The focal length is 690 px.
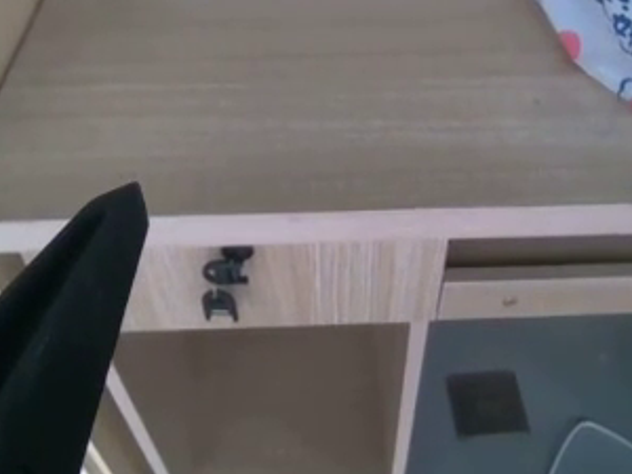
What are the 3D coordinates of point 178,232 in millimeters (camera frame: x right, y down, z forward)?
(-84, -2, 433)

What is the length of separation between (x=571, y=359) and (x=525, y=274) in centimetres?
68.8

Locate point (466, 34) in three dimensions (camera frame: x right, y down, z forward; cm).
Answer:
(11.9, -15.7, 53.5)

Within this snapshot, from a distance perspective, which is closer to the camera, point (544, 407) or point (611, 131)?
point (611, 131)

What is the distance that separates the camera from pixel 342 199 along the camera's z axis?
42.9cm

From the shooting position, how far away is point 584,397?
107.2 cm

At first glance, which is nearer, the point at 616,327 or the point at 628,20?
the point at 628,20

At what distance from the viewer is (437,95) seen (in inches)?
19.28

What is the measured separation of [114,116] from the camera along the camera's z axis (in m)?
0.49

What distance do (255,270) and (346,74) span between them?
0.519 ft

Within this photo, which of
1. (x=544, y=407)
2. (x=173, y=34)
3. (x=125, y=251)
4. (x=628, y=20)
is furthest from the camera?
(x=544, y=407)

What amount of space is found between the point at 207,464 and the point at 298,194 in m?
0.61

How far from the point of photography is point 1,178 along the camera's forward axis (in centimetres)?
45.3

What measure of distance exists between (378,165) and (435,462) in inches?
27.66

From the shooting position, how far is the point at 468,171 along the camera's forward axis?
440mm

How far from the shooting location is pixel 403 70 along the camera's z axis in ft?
1.67

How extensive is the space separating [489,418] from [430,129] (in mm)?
714

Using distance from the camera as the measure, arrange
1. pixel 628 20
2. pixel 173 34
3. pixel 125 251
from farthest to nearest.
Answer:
1. pixel 173 34
2. pixel 628 20
3. pixel 125 251

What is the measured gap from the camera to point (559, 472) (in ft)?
3.29

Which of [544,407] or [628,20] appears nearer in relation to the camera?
[628,20]

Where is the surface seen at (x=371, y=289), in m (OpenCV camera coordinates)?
(0.042, 0.039, 0.503)

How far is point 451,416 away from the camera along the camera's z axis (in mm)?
1063

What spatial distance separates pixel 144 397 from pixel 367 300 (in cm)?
31.3
